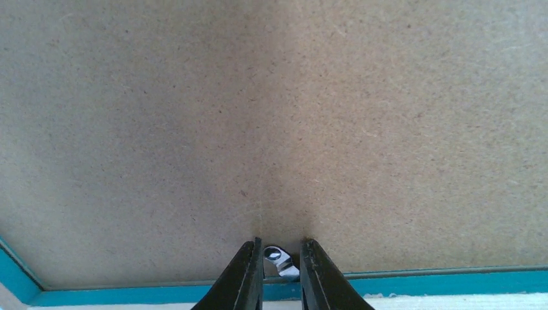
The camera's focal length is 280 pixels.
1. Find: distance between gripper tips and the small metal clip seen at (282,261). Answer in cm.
0.4
